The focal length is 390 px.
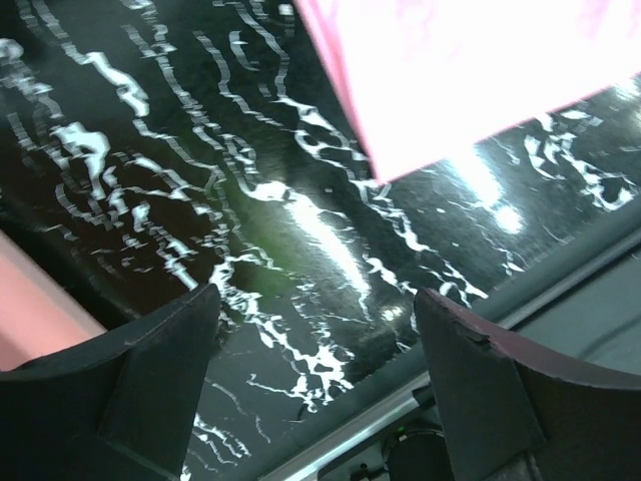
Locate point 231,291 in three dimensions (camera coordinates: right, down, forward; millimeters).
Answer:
(-74, 38, 319)

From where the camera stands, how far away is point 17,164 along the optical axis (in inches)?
11.51

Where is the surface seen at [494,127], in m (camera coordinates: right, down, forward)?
(0.118, -0.080, 0.266)

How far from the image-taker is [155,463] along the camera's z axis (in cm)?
9.4

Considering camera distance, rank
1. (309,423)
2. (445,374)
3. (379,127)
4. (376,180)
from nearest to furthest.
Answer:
(445,374)
(379,127)
(376,180)
(309,423)

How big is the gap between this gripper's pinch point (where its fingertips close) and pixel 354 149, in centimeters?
16.1

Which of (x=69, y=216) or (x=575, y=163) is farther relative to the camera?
(x=69, y=216)

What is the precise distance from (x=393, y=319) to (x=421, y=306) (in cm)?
18.3

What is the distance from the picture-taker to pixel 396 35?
9.48 inches

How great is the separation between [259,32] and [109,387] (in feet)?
0.826

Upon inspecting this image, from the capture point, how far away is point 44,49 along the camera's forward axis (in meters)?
0.267

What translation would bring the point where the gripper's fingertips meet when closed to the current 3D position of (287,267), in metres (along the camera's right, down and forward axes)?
(-0.025, -0.001, 0.162)

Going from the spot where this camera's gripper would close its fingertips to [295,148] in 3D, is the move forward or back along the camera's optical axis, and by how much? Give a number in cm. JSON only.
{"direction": "forward", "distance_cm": 13.3}

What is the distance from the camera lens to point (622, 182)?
0.928 ft

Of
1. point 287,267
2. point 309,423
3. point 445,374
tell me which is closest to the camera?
point 445,374

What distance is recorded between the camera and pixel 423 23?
0.775 feet

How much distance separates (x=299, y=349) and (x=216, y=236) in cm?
11.8

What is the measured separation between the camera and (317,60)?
264 mm

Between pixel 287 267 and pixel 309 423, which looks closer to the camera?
pixel 287 267

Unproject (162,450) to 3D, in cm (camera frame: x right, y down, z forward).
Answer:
(-4.0, 5.2, 9.8)

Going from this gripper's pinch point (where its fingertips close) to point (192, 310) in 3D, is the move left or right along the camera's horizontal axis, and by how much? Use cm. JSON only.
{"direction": "left", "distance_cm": 3.8}

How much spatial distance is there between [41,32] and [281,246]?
221mm

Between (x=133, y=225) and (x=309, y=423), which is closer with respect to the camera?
(x=133, y=225)

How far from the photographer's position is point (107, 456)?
0.245 ft

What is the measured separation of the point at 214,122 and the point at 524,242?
0.816ft

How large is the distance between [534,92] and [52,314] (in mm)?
382

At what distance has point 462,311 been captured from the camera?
114 millimetres
